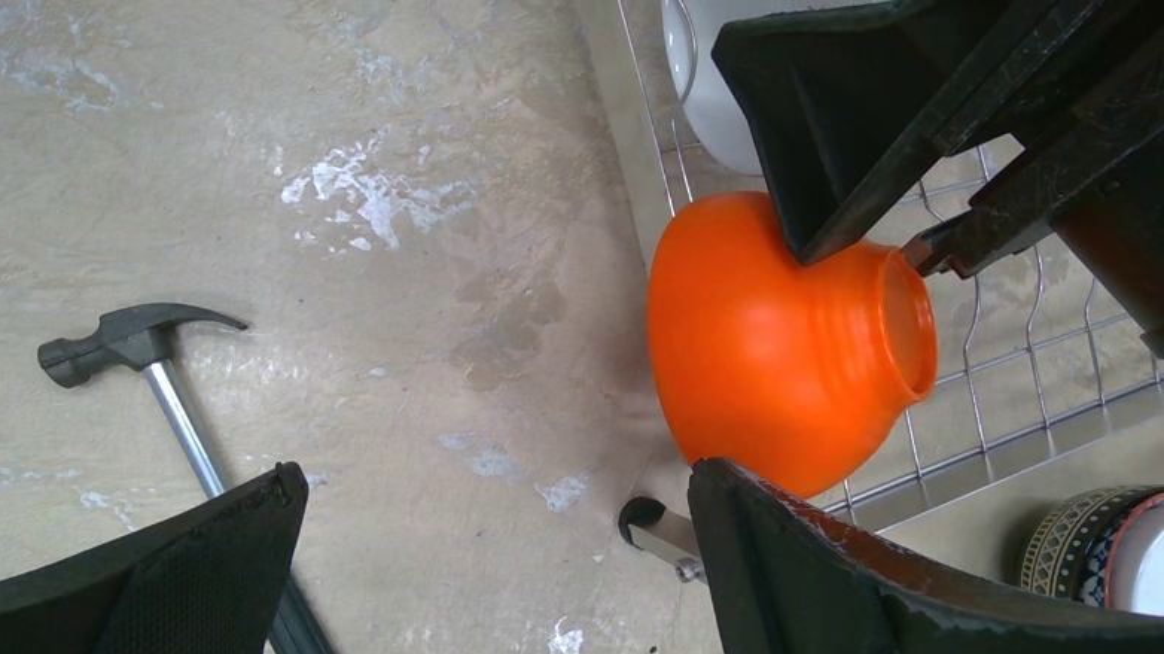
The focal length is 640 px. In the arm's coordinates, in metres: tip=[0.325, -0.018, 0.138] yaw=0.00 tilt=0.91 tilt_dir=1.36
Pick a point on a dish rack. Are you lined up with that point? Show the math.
Dish rack: pixel (1021, 405)
Where the gripper would land if it went straight down: (443, 437)
Gap right in the image ≈ 0.323 m
Gap up in the image ≈ 0.013 m
Image right, in the arm's axes = (cos(yaw), sin(yaw)) = (cos(0.00), sin(0.00)) = (1.000, 0.000)
Image up, in the arm's axes = (-sin(yaw), cos(yaw)) = (0.000, 1.000)
Move = gap right × image right + gap up × image up = 0.323 × (1.000, 0.000) + 0.013 × (0.000, 1.000) = (0.323, 0.013) m
New position = tip + move = (0.325, -0.018) + (0.323, 0.013) = (0.648, -0.005) m
Distance to move = √(0.323² + 0.013²) = 0.323 m
Lined up (within 0.02 m)? 0.323 ≥ 0.02, so no
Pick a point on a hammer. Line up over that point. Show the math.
Hammer: pixel (131, 341)
Where the gripper would land if it went straight down: (443, 437)
Gap right in the image ≈ -0.112 m
Gap up in the image ≈ 0.036 m
Image right, in the arm's axes = (cos(yaw), sin(yaw)) = (cos(0.00), sin(0.00)) = (1.000, 0.000)
Image up, in the arm's axes = (-sin(yaw), cos(yaw)) = (0.000, 1.000)
Move = gap right × image right + gap up × image up = -0.112 × (1.000, 0.000) + 0.036 × (0.000, 1.000) = (-0.112, 0.036) m
New position = tip + move = (0.325, -0.018) + (-0.112, 0.036) = (0.213, 0.018) m
Distance to move = √((-0.112)² + 0.036²) = 0.118 m
Already lined up (within 0.02 m)? 0.118 ≥ 0.02, so no
